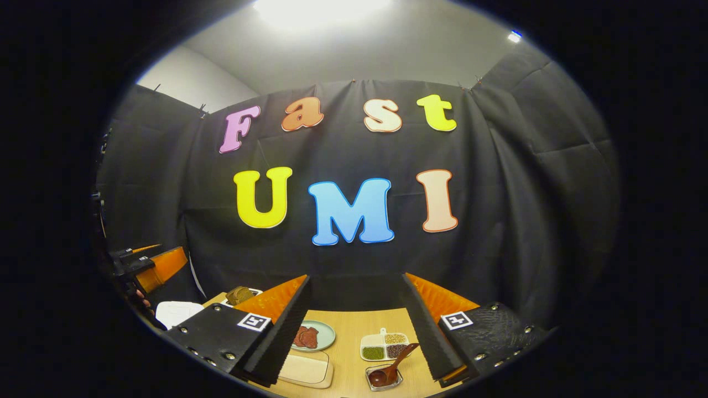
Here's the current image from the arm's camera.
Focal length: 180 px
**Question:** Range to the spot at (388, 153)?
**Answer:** The depth is 75.6 cm.

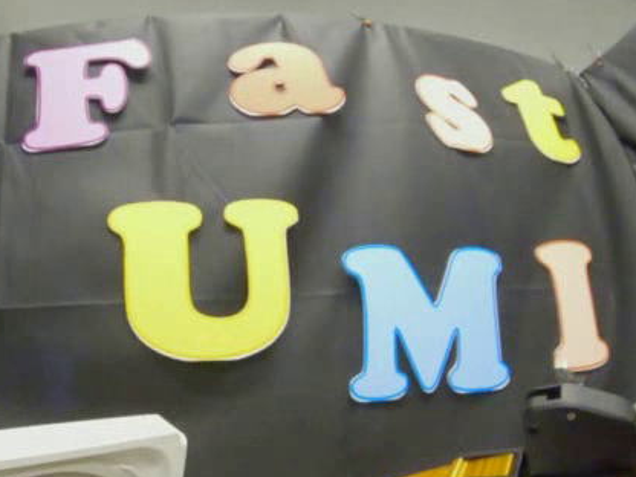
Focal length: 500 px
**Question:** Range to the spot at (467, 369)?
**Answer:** The depth is 94.4 cm.

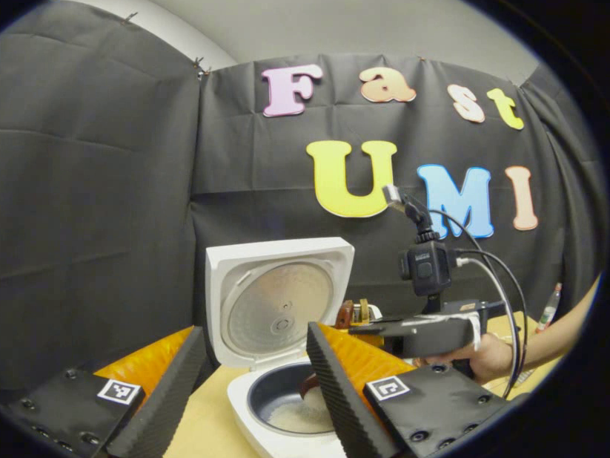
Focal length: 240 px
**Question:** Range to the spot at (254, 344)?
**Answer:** The depth is 35.6 cm.

